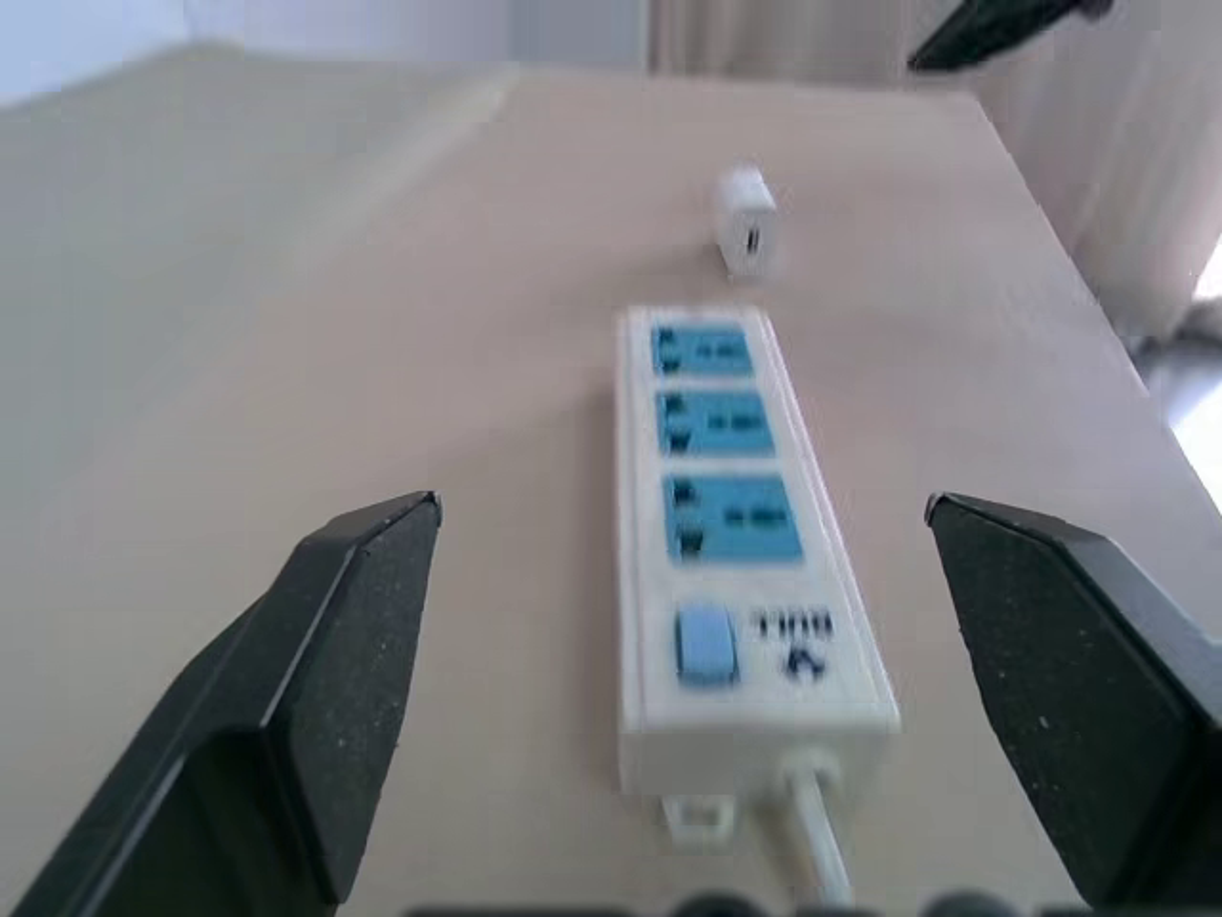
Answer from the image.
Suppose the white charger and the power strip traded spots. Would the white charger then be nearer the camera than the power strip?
yes
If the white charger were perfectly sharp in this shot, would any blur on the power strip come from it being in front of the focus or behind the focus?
in front of the focus
